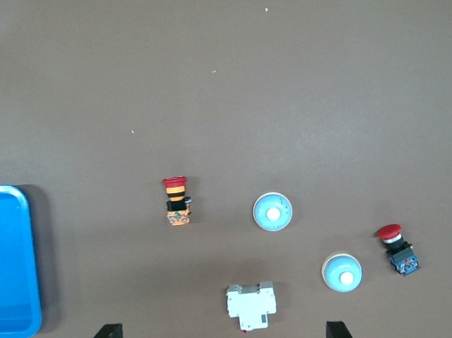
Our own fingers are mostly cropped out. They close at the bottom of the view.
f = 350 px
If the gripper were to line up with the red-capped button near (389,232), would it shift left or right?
right

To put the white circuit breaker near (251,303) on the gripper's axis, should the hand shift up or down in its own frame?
down

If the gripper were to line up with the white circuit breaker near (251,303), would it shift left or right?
right

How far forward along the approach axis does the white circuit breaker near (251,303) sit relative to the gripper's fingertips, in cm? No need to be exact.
38 cm

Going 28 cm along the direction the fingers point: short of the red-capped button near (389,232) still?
yes

